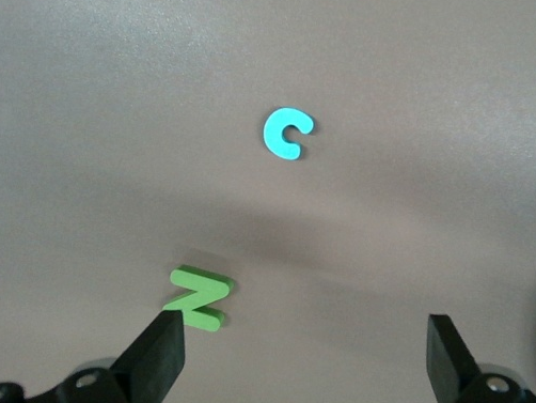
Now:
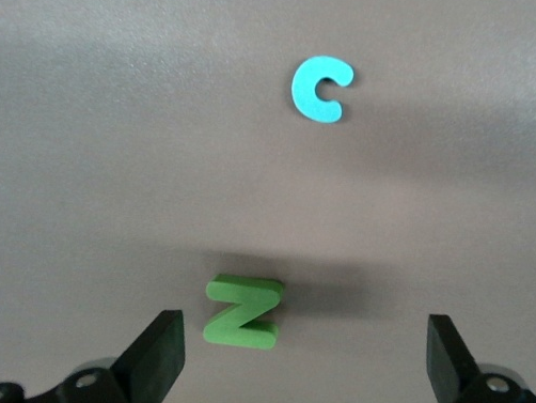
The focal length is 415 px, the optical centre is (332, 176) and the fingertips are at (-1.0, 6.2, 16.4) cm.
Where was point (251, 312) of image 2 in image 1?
[204, 299]
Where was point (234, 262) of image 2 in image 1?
[197, 256]
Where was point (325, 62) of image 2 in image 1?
[292, 113]
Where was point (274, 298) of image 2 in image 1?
[225, 290]
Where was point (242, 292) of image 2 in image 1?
[200, 281]
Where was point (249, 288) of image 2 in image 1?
[205, 278]
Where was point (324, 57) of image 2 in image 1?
[292, 109]
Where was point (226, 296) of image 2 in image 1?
[186, 283]
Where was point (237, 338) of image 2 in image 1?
[189, 319]
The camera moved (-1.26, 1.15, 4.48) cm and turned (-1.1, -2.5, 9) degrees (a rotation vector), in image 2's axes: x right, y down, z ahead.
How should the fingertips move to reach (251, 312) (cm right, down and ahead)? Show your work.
Same point in image 1: (204, 299)
Lens distortion: small
Corrected for the turn = (204, 299) rotated by (1.1, 2.5, -9) degrees = (244, 306)
Disparity in x = 244 - 251 = -7 px, too small to triangulate
Estimated depth ≈ 17.8 cm
Right of the camera = (x - centre x) × depth / focal length = (251 - 332) × 17.8 / 415 = -3.5 cm
Down from the camera = (y - centre y) × depth / focal length = (312 - 176) × 17.8 / 415 = 5.8 cm
Offset = (right, down, depth) - fingertips = (-3.5, 5.8, 17.8) - (-1.0, 6.2, 16.4) = (-2.5, -0.4, 1.4) cm
Between the fingers? maybe
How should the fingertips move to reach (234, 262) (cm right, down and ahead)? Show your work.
Same point in image 1: (197, 256)
Lens distortion: small
Corrected for the turn = (197, 256) rotated by (1.1, 2.5, -9) degrees = (230, 265)
Disparity in x = 230 - 234 = -4 px, too small to triangulate
Estimated depth ≈ 18.2 cm
Right of the camera = (x - centre x) × depth / focal length = (234 - 332) × 18.2 / 415 = -4.3 cm
Down from the camera = (y - centre y) × depth / focal length = (262 - 176) × 18.2 / 415 = 3.8 cm
Offset = (right, down, depth) - fingertips = (-4.3, 3.8, 18.2) - (-1.0, 6.2, 16.4) = (-3.3, -2.4, 1.8) cm
Between the fingers? no
